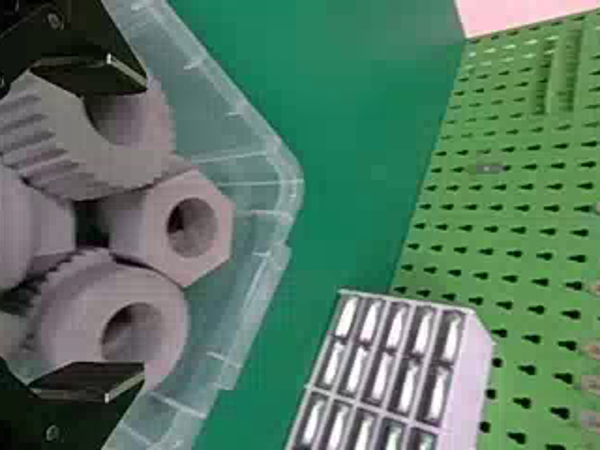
Q1. Distance of the spot at pixel (x=437, y=79) from the lens? Reply in plain English.
A1. Seen from the camera, the spot at pixel (x=437, y=79) lies at a depth of 958 millimeters.

Q2. Which of the spot at pixel (x=134, y=317) or the spot at pixel (x=589, y=49) is the shorter distance from the camera? Reply in plain English.
A2. Between the spot at pixel (x=134, y=317) and the spot at pixel (x=589, y=49), the one that comes first in depth is the spot at pixel (x=134, y=317).

Q3. Give me the range from the camera to the spot at pixel (x=383, y=216). Reply in plain English.
A3. Seen from the camera, the spot at pixel (x=383, y=216) lies at a depth of 788 millimeters.

Q4. State how much farther from the camera the spot at pixel (x=366, y=40) is than the spot at pixel (x=27, y=239). Reply in plain English.
A4. The difference in camera distance, the spot at pixel (x=366, y=40) minus the spot at pixel (x=27, y=239), is 458 millimeters.

Q5. Checking: how far is the spot at pixel (x=507, y=60) from my camera right now? Reply in plain English.
A5. From the viewpoint of this photo, the spot at pixel (x=507, y=60) is 971 millimeters away.

